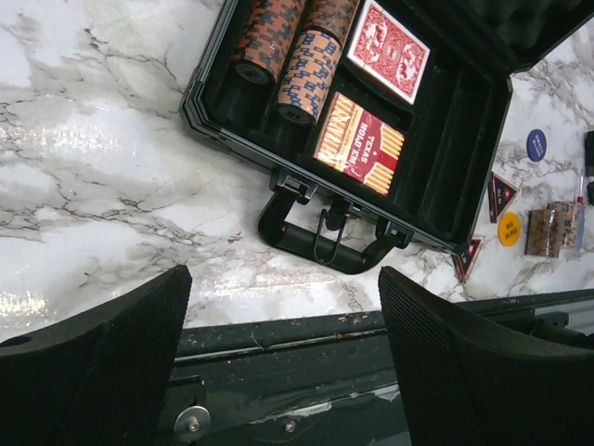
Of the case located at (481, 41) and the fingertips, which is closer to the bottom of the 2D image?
the fingertips
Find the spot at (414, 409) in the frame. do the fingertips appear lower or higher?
higher
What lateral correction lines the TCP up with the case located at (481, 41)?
right: 197 mm
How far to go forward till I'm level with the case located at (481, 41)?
310 mm
